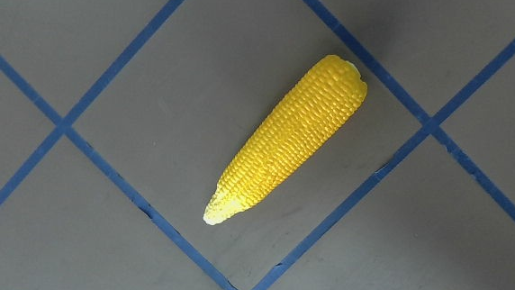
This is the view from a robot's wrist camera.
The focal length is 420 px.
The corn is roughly 5 centimetres across.
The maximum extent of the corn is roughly 18 centimetres.
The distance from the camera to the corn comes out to 33 centimetres.
